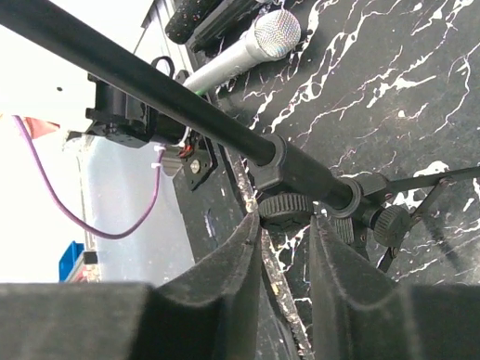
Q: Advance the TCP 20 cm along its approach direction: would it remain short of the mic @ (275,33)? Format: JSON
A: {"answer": true}
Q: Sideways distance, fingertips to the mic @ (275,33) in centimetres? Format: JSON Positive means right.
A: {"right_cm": -1.5}
